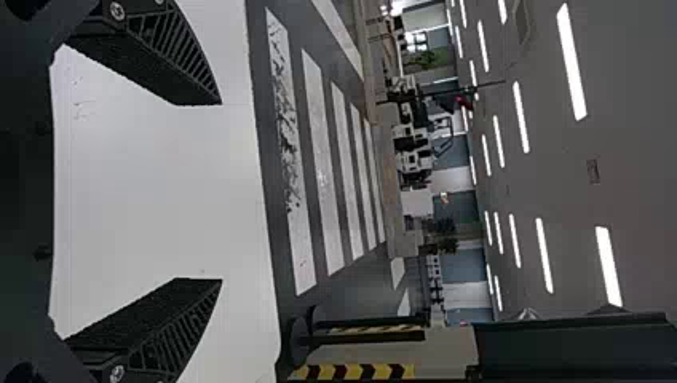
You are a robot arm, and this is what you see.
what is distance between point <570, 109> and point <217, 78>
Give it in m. 4.459 m.
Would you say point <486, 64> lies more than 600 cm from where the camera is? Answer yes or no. Yes.
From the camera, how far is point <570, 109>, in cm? 397.9 cm.
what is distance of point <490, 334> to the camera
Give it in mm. 1471 mm.
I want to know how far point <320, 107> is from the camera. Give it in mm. 3729 mm.
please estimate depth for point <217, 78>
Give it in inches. 24.9 in.
